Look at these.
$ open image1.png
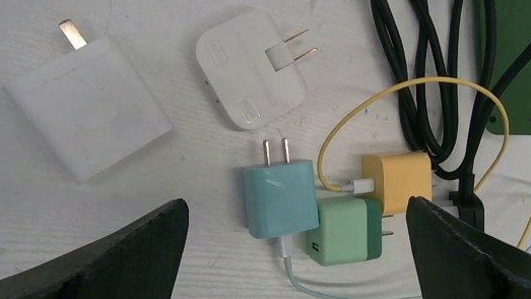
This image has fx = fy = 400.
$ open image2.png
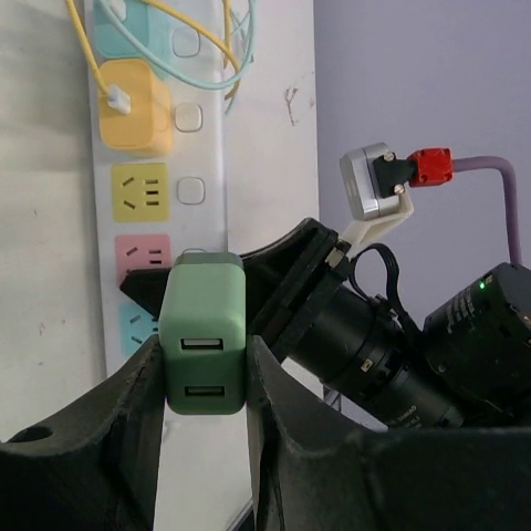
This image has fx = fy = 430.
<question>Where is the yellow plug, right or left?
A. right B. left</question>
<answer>B</answer>
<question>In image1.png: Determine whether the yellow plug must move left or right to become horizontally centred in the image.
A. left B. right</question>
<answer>A</answer>
